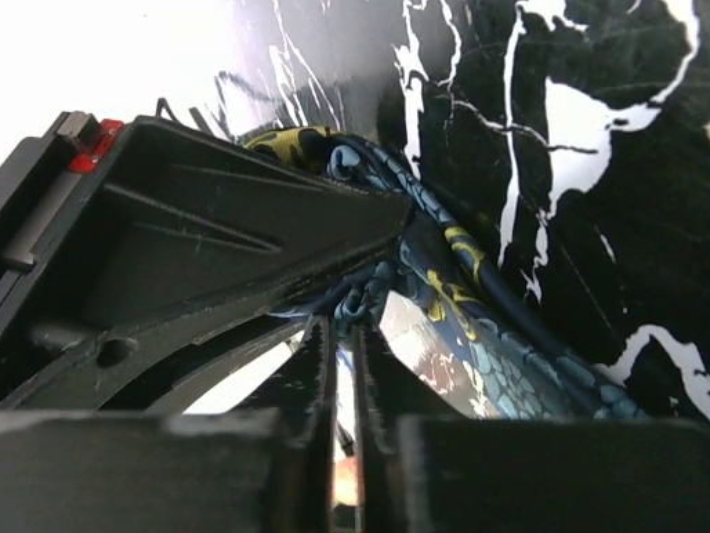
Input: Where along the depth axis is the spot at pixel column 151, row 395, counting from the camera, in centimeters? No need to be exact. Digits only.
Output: 15
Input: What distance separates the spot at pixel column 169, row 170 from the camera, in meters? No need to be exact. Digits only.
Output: 0.15
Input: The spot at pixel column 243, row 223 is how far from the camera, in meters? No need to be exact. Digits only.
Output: 0.14
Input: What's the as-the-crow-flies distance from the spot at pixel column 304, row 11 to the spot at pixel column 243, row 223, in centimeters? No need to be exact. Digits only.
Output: 7
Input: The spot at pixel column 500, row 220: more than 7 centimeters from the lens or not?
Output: yes
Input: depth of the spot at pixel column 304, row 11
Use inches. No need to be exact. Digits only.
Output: 6
